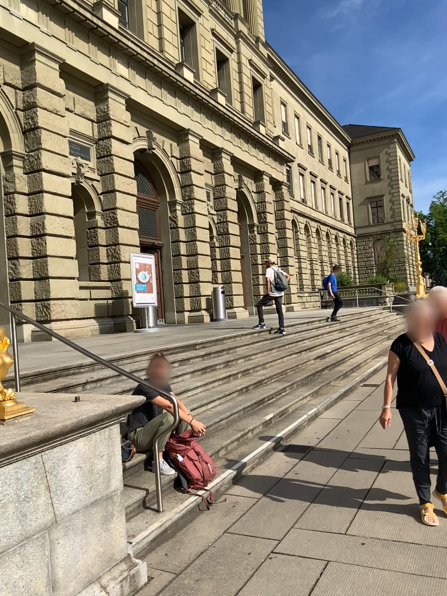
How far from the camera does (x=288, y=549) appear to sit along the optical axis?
327 cm

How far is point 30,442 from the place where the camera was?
7.78 feet

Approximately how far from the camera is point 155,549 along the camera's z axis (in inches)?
133

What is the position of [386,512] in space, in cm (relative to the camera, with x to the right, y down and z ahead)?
(124, 166, 374)

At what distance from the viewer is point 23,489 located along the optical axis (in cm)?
241

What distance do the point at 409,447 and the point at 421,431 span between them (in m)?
0.17

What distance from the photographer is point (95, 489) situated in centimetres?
285

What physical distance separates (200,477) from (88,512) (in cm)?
168

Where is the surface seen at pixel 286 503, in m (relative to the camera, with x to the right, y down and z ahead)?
(0.52, 1.72, 4.04)

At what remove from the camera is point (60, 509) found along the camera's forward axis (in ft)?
8.57

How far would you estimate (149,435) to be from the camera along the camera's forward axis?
4.30 m

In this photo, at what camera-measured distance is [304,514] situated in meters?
3.80

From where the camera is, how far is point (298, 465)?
186 inches

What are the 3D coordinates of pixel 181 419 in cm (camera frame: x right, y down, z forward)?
(-36, 113, 441)
